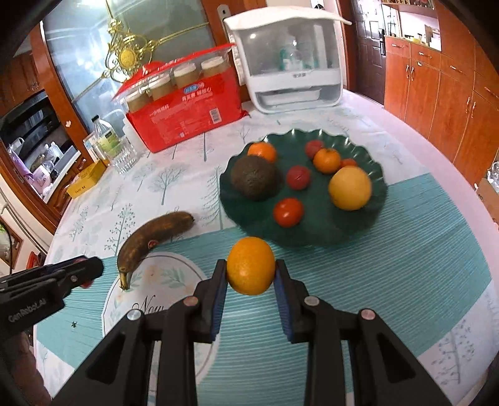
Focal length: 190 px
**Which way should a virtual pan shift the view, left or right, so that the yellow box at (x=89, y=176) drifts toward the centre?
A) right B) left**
B

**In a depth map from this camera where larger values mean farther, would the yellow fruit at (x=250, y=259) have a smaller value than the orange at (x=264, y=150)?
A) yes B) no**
A

